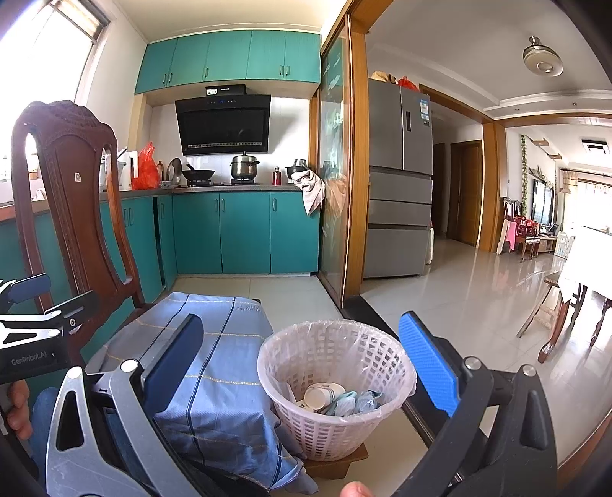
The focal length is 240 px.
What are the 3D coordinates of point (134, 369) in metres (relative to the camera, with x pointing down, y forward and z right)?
(0.044, 0.061, -0.061)

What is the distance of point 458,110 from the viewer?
2.72m

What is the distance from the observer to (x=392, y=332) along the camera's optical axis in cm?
122.8

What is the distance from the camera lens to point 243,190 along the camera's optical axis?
1.81 meters

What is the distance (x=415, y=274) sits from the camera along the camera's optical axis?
2.13 m

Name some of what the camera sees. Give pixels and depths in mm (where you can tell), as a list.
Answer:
- basket (337,386): 467 mm
- chair (73,199)

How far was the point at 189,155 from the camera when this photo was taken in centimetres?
206.0

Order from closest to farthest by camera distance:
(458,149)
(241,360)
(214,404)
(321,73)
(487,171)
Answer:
(214,404)
(241,360)
(321,73)
(487,171)
(458,149)

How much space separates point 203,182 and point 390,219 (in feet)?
5.48

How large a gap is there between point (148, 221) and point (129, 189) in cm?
26.1

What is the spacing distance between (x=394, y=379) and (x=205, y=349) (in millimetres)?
396

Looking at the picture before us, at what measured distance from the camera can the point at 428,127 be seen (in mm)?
1765

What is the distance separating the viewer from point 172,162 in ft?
6.17

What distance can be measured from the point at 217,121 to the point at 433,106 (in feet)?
11.18

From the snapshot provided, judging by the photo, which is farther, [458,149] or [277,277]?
[458,149]

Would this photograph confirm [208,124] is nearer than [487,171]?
Yes

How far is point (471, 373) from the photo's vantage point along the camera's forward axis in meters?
0.06

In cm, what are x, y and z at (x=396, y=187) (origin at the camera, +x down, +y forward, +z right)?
(-51.6, 184.9, 79.4)
